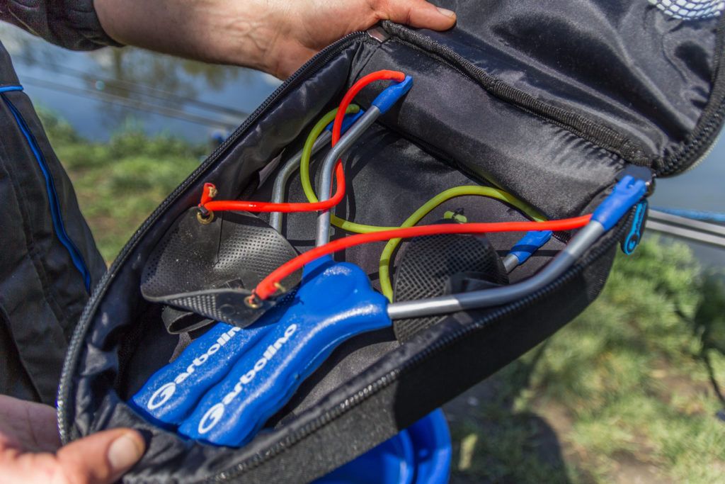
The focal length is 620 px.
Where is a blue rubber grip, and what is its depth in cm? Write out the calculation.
Pixel: (289, 353)
Opposite edges: (195, 439), (365, 276)
Size in the image = √((365 − 195)² + (439 − 276)²) = 236 px
True size ≈ 12.4 cm
Depth = focal length × true size ÷ size in the image = 620 × 12.4 ÷ 236 = 32.6 cm
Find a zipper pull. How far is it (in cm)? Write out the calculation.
Pixel: (635, 229)
Opposite edges: (626, 254), (645, 200)
Size in the image = √((645 − 626)² + (254 − 200)²) = 57 px
True size ≈ 3.1 cm
Depth = focal length × true size ÷ size in the image = 620 × 3.1 ÷ 57 = 33.7 cm
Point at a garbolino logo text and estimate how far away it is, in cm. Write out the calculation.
Pixel: (243, 381)
Opposite edges: (200, 433), (295, 324)
Size in the image = √((295 − 200)² + (433 − 324)²) = 145 px
True size ≈ 7.4 cm
Depth = focal length × true size ÷ size in the image = 620 × 7.4 ÷ 145 = 31.6 cm
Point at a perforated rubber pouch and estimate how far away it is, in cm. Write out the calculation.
Pixel: (216, 266)
Opposite edges: (142, 278), (296, 253)
Size in the image = √((296 − 142)² + (278 − 253)²) = 156 px
True size ≈ 9.0 cm
Depth = focal length × true size ÷ size in the image = 620 × 9.0 ÷ 156 = 35.8 cm
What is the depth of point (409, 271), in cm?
33.4
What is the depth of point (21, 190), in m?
0.379
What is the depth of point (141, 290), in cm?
34.2
